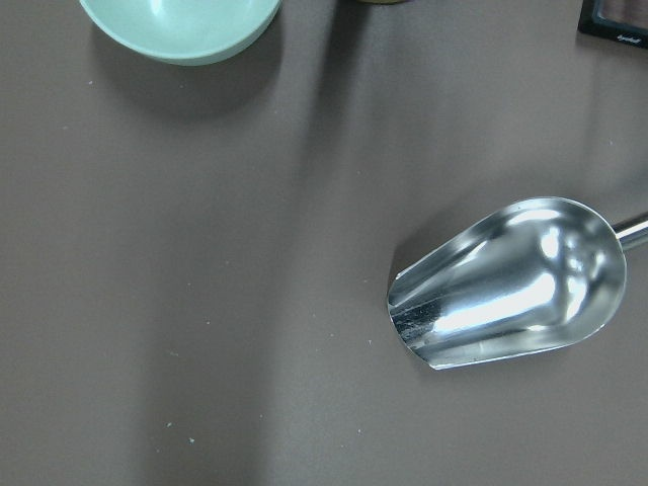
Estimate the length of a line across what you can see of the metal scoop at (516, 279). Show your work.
Actual size ≈ 15.1 cm
Edge pixels: (388, 308), (624, 255)
Size in pixels = √((624 - 388)² + (308 - 255)²) = 242 px
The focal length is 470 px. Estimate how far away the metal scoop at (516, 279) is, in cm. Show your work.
Distance = focal length × actual size / size in pixels = 470 × 15.1 / 242 = 29.3 cm
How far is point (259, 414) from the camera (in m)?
0.331
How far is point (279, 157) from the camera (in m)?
0.332
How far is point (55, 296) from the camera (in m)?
0.331
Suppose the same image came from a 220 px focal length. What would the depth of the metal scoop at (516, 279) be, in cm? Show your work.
Distance = focal length × actual size / size in pixels = 220 × 15.1 / 242 = 13.7 cm
